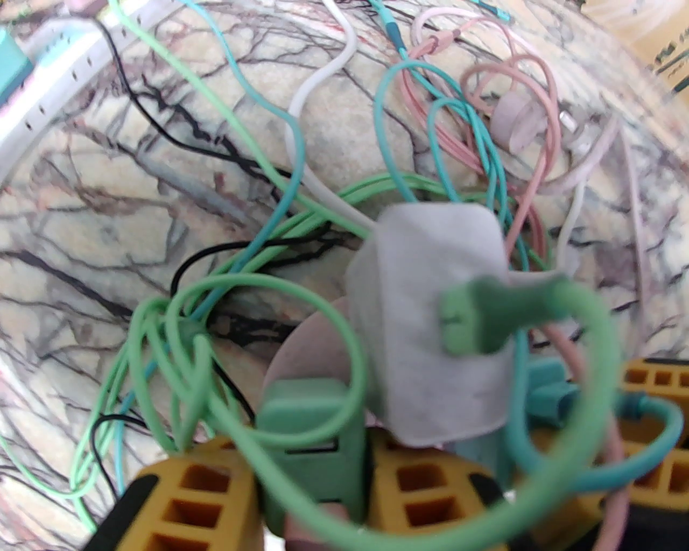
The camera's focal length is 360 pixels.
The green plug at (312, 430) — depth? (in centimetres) about 7.3 centimeters
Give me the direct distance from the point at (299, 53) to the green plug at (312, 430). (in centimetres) about 19.7 centimeters
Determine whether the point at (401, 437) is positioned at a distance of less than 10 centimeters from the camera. yes
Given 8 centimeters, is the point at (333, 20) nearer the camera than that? no
